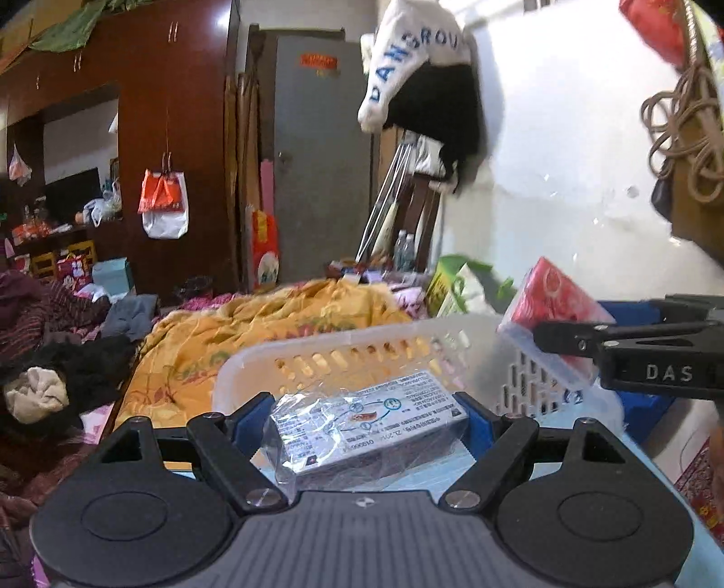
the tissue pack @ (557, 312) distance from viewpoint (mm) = 220
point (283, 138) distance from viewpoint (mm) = 2139
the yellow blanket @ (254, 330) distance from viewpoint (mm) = 1007
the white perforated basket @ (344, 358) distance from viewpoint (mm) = 295
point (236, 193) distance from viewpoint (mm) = 2177
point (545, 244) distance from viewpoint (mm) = 870
